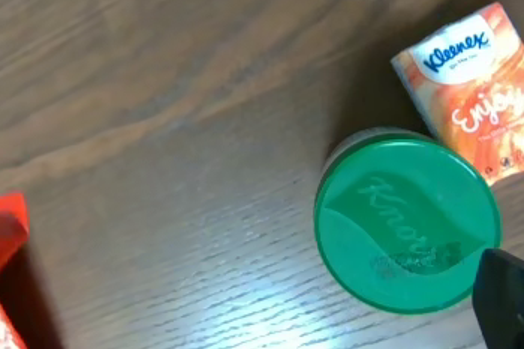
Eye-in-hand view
Which direction, right or left, would a camera pan that heads toward the orange Kleenex pack at <487, 90>?
Answer: right
Seen by the camera, which item is not farther right, the orange Kleenex pack at <487, 90> or the green cap at <406, 217>?
Answer: the green cap
